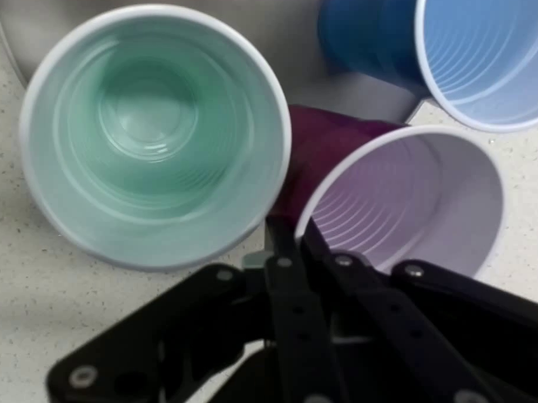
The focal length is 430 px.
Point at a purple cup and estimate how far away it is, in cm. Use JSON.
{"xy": [454, 193], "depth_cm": 18.4}
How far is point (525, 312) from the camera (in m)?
0.10
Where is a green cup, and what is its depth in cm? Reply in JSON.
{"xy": [152, 109], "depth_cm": 25.7}
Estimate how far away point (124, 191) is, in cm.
20.6
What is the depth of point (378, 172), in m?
0.21
